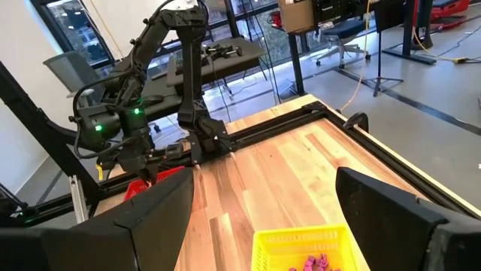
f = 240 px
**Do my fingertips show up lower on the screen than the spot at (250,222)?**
No.

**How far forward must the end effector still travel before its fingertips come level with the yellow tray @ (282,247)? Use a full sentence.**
The remaining forward travel before the fingers are even with the yellow tray @ (282,247) is 226 millimetres.

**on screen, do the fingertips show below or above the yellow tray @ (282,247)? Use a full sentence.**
In the picture, the fingertips are above the yellow tray @ (282,247).

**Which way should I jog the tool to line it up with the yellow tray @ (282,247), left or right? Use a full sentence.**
With the gripper as reference, the yellow tray @ (282,247) sits to the right.

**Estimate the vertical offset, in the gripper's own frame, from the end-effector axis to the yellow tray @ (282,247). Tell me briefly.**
Move the gripper 271 millimetres down.

